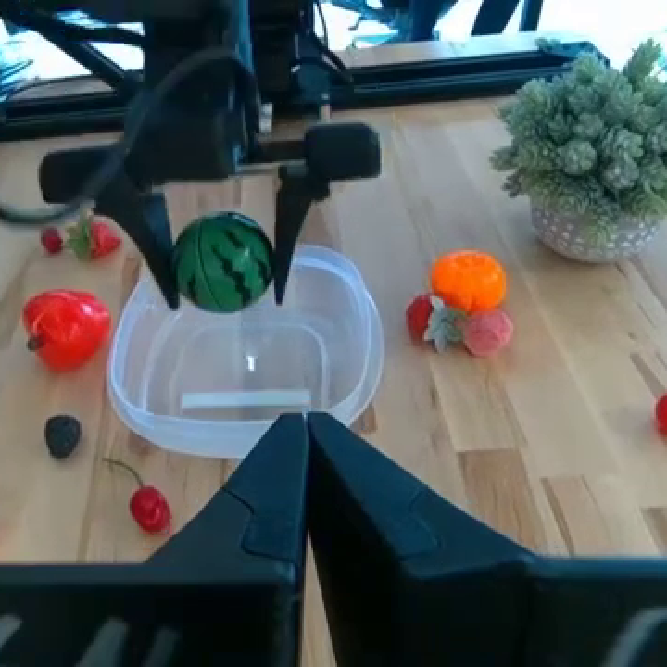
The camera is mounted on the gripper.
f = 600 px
Query: In 'from the camera, the green striped melon ball is on the ___ of the orange at (x=467, y=269)', which option is correct, right or left?
Result: Left.
Query: Poking the orange at (x=467, y=269) so it drifts away from the green striped melon ball: right or left side, as the camera sees it?
Result: Left.
Query: Suppose the dark berry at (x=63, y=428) was the goal and the gripper had been traveling to the right as the camera sees it. Has it overshot or stopped short?
Result: Overshot.
